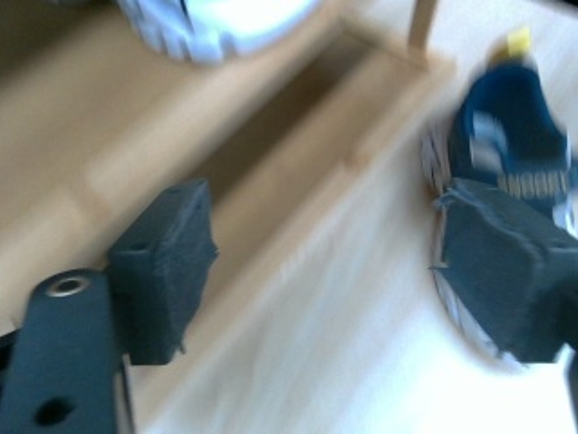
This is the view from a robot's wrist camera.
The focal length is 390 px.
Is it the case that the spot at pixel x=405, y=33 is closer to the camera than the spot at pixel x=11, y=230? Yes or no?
no
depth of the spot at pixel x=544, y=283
0.074 meters
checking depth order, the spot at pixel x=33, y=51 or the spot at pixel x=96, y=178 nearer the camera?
the spot at pixel x=96, y=178
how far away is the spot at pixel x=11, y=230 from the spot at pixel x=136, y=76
0.076 meters
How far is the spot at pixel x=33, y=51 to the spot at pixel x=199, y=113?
0.095 meters
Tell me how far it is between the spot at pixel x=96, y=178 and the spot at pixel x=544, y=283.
0.141 meters
